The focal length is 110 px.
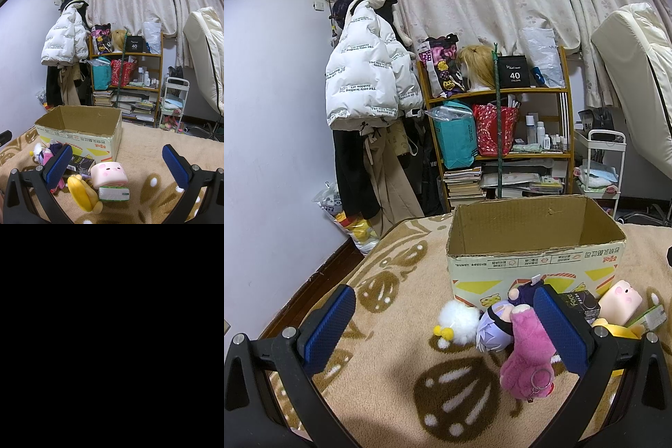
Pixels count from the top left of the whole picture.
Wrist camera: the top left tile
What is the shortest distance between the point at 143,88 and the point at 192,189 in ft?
3.18

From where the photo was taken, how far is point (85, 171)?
0.694ft

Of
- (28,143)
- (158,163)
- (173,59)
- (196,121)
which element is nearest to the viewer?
(158,163)

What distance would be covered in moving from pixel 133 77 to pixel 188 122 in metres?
0.91

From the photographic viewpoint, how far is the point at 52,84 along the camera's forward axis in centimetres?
95.4

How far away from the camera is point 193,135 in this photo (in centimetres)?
88.2

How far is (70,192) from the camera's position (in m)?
0.20

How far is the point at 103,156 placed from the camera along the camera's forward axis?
9.75 inches

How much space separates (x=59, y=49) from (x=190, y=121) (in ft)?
5.30

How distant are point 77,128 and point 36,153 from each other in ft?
0.65

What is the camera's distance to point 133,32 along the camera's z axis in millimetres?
829

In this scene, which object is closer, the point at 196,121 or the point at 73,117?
the point at 73,117

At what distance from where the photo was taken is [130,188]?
20.8 cm

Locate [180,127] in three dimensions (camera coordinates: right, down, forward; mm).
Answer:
(766, 177, 1014)

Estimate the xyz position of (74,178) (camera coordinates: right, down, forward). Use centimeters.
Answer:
(-7.7, 13.4, 17.8)

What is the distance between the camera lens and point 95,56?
979 mm

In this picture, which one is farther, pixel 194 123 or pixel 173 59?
pixel 194 123
